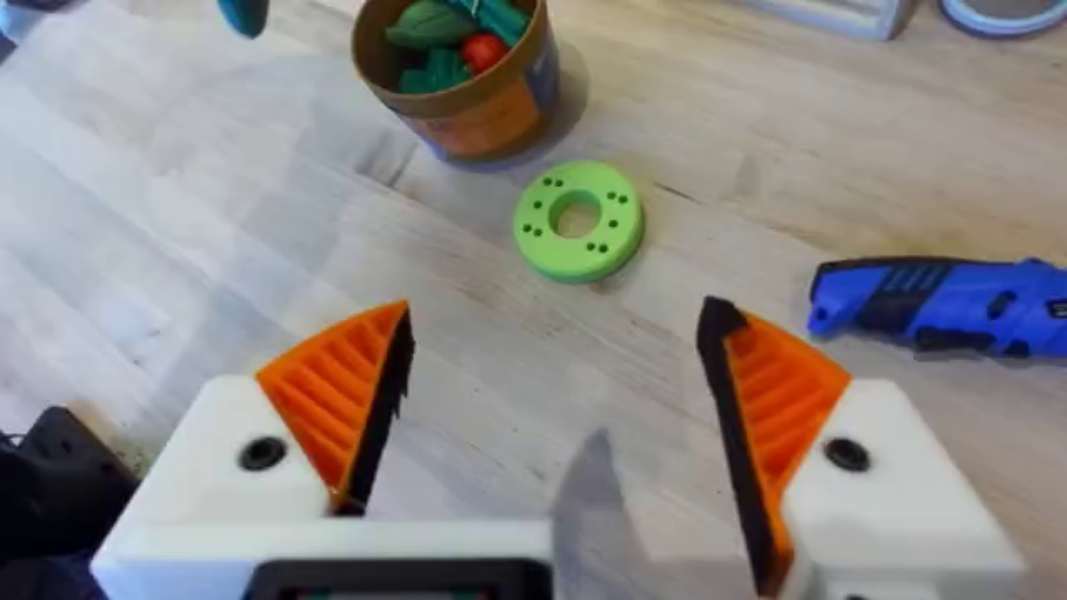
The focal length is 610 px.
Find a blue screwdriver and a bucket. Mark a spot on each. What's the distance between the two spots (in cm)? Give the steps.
Blue screwdriver: pixel (942, 304), depth ~ 31.7 cm
Bucket: pixel (484, 102), depth ~ 39.9 cm
Gap across the image ~ 27.9 cm
Depth gap = 39.9 - 31.7 = 8.2 cm
Total distance = sqrt(gap across the image**2 + depth gap**2) = sqrt(27.9**2 + 8.2**2) = 29.1 cm
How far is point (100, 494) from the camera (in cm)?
42.0
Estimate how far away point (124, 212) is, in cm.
56.7
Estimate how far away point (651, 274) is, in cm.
40.7
